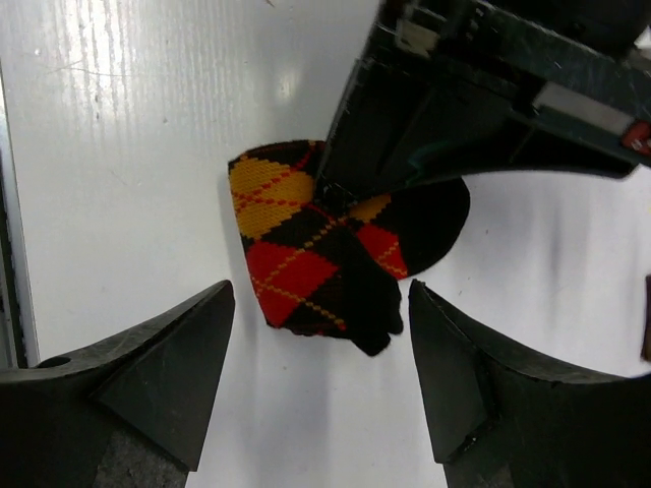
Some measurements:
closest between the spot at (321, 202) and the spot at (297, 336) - The spot at (321, 202).
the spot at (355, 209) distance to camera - 19.3 cm.
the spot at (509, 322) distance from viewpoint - 24.9 cm.
